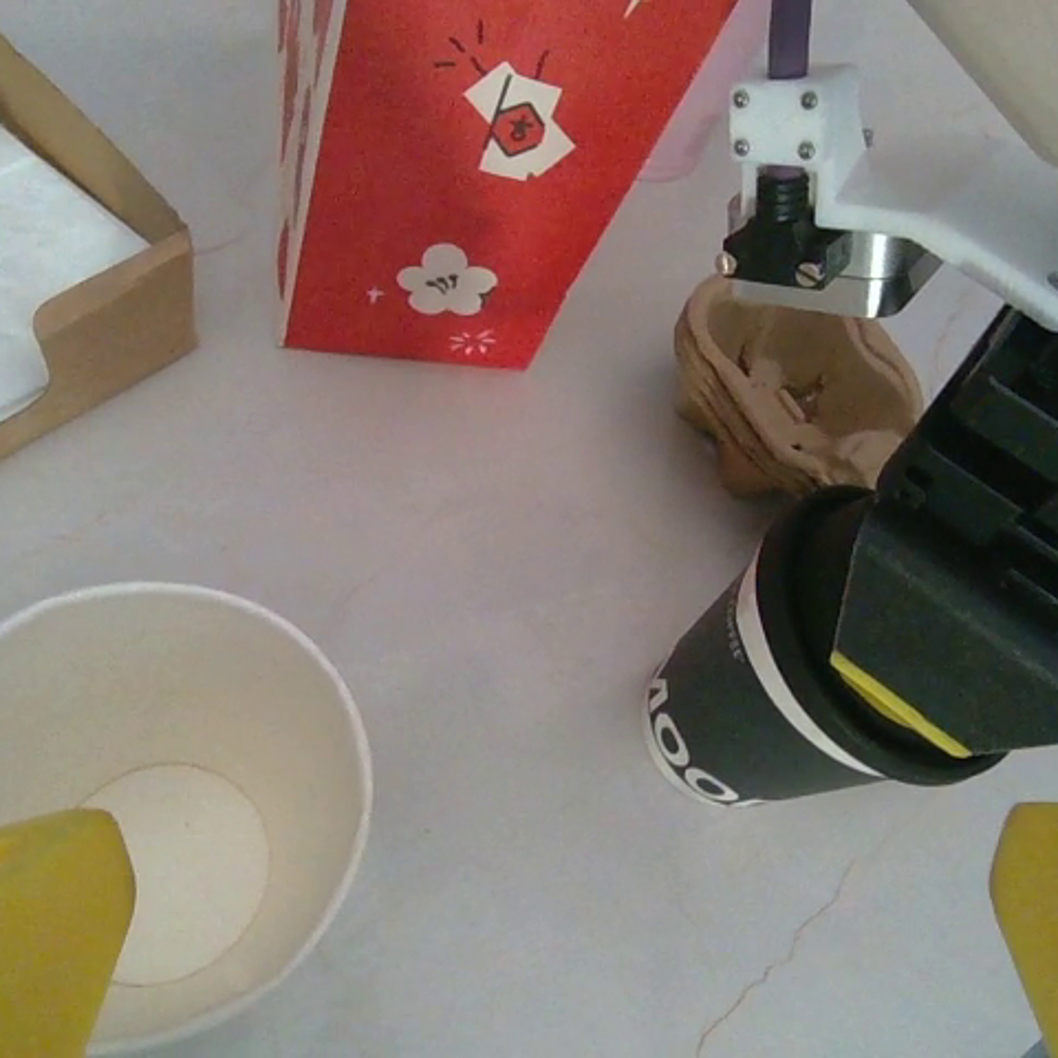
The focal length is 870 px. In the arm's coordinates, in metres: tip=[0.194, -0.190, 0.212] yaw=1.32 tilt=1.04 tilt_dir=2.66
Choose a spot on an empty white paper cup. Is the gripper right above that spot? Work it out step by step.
Empty white paper cup: pixel (128, 796)
Going straight down, the gripper lands at: (320, 983)
Error right in the picture ≈ -0.063 m
Error up in the picture ≈ 0.048 m
Picture right, in the arm's axes = (cos(yaw), sin(yaw)) = (cos(1.32), sin(1.32)) = (0.248, 0.969)
Picture up, in the arm's axes = (-sin(yaw), cos(yaw)) = (-0.969, 0.248)
Move = error right × picture right + error up × picture up = -0.063 × (0.248, 0.969) + 0.048 × (-0.969, 0.248) = (-0.062, -0.049) m
Goal = tip + move = (0.194, -0.190) + (-0.062, -0.049) = (0.132, -0.239) m
Length of the move = √((-0.062)² + (-0.049)²) = 0.079 m
Lined up (within 0.02 m)? 0.079 ≥ 0.02, so no
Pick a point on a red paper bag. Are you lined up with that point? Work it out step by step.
Red paper bag: pixel (490, 155)
Going straight down, the gripper lands at: (320, 983)
Error right in the picture ≈ 0.010 m
Error up in the picture ≈ 0.231 m
Picture right, in the arm's axes = (cos(yaw), sin(yaw)) = (cos(1.32), sin(1.32)) = (0.248, 0.969)
Picture up, in the arm's axes = (-sin(yaw), cos(yaw)) = (-0.969, 0.248)
Move = error right × picture right + error up × picture up = 0.010 × (0.248, 0.969) + 0.231 × (-0.969, 0.248) = (-0.221, 0.067) m
Goal = tip + move = (0.194, -0.190) + (-0.221, 0.067) = (-0.027, -0.123) m
Length of the move = √((-0.221)² + 0.067²) = 0.231 m
Lined up (within 0.02 m)? 0.231 ≥ 0.02, so no
